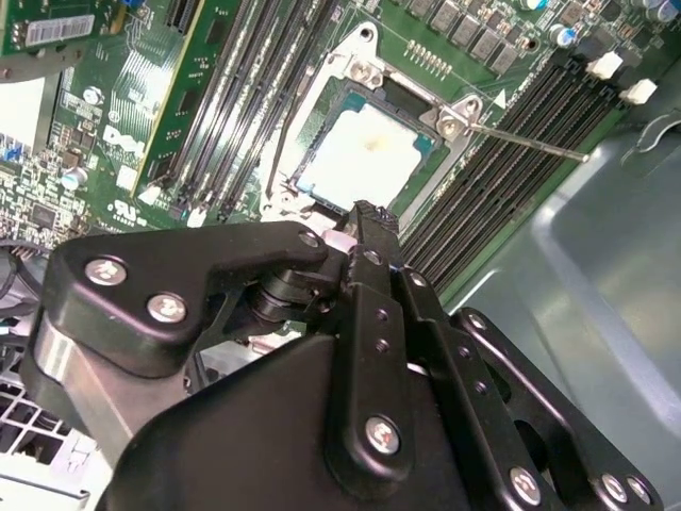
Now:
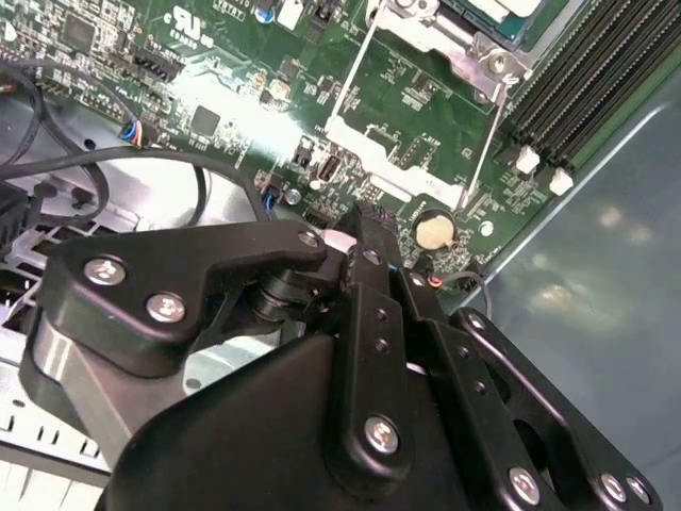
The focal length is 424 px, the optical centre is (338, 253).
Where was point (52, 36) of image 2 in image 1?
[23, 218]
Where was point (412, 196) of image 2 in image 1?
hidden
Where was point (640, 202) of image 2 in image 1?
hidden
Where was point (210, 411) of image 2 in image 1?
on the gripper
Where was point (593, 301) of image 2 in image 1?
hidden
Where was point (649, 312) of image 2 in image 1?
hidden
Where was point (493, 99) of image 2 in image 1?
hidden
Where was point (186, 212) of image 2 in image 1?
hidden
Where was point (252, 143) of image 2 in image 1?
hidden
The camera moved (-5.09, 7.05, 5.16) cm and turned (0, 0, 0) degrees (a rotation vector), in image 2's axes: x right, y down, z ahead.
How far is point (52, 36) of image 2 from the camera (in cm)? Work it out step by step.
In image 1: (23, 218)
Lens distortion: small
Corrected for the turn = (23, 218) rotated by (0, 0, 0) degrees = (23, 218)
Disparity in y = 218 - 36 = 182 px
Pixels from centre = 218 - 253 = -35 px
Depth = (focal length * move down - pixels from centre * move ahead) / disparity = (424 * 7.05 - (-35) * 5.16) / 182 = (2989.2 - (-180.6)) / 182 = 3169.8 / 182 = 17.4 cm
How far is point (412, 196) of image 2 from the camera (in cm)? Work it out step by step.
In image 1: hidden, so can't triangulate
Estimated depth ≈ 21.0 cm
